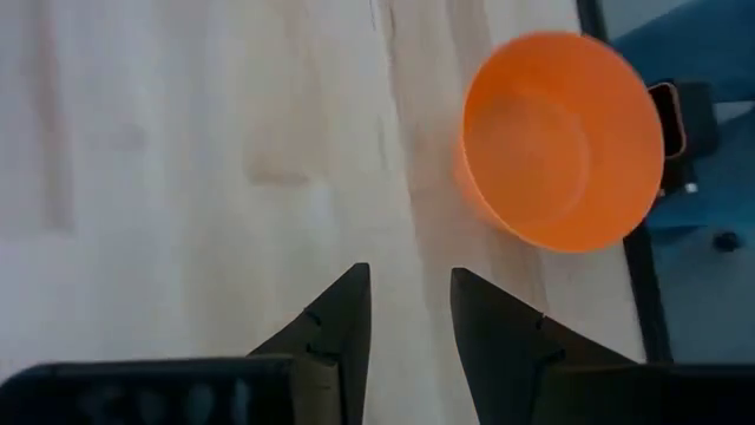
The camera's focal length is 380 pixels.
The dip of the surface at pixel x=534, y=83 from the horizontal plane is 69°.
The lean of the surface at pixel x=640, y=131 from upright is 27°.
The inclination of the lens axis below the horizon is 77°.
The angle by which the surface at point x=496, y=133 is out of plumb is 89°.
